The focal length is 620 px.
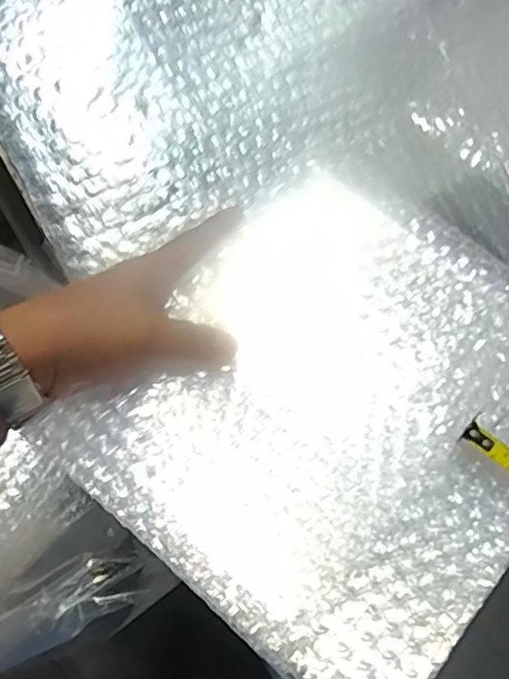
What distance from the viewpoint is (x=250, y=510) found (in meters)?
0.30

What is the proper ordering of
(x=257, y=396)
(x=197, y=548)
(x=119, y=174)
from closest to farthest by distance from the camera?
(x=197, y=548)
(x=257, y=396)
(x=119, y=174)

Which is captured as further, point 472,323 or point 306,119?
point 306,119

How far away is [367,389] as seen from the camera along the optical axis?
333 millimetres

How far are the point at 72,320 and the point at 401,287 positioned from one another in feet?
0.59

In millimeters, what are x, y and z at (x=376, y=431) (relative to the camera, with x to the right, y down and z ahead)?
(64, 48, 320)

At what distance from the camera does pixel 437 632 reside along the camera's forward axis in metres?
0.27

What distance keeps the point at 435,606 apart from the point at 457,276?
0.608ft

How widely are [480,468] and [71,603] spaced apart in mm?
253

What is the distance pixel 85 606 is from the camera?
0.36 m

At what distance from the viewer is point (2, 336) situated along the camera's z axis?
306 mm

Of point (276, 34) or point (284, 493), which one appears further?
point (276, 34)

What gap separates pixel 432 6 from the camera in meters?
0.49

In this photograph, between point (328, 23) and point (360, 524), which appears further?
point (328, 23)

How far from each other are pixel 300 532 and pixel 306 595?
0.03 metres

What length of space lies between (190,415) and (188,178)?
0.17 m

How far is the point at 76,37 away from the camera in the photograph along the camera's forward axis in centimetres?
42.7

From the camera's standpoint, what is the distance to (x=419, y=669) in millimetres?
259

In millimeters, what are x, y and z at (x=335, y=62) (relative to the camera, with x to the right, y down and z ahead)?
(58, -195, 466)

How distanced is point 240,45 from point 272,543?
341mm

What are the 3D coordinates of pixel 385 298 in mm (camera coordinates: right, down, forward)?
(75, -23, 358)

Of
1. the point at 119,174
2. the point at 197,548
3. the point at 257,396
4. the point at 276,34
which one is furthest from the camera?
the point at 276,34

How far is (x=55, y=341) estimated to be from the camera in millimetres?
308
